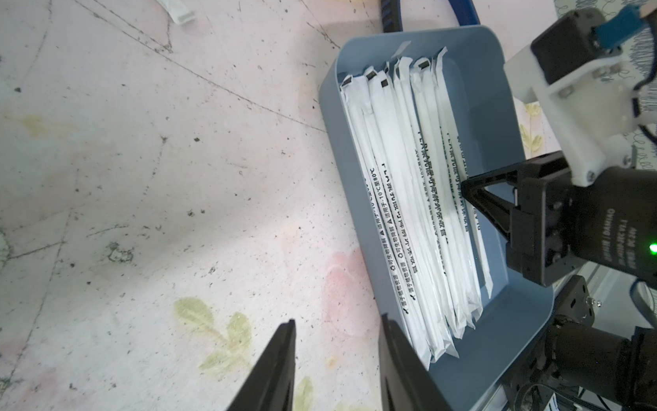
Q: Is the camera more than 3in away from pixel x=96, y=189? (Y/N)
A: Y.
Q: Between pixel x=409, y=178 and pixel x=96, y=189, how far is it? Tell me briefly.
A: The straight-line distance between pixel x=96, y=189 and pixel x=409, y=178 is 8.2in.
Q: What's the spatial distance between pixel x=393, y=380 and pixel x=195, y=389? Tell me briefly.
A: Measured in 3D, the distance from pixel x=393, y=380 to pixel x=195, y=389 is 5.6in.
